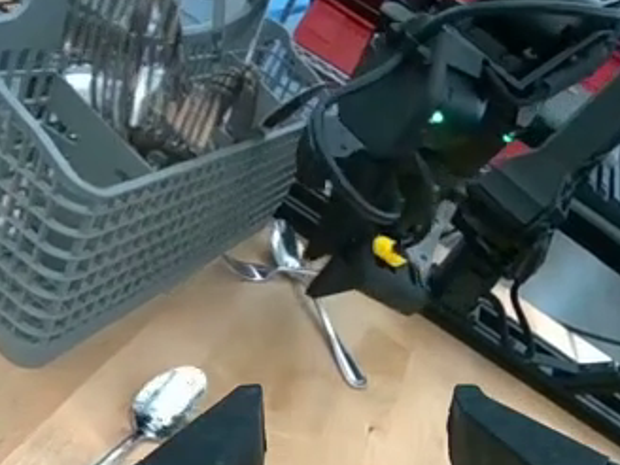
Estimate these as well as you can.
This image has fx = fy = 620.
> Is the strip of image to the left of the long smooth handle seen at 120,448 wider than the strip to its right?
no
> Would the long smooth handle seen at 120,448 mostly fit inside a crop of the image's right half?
no
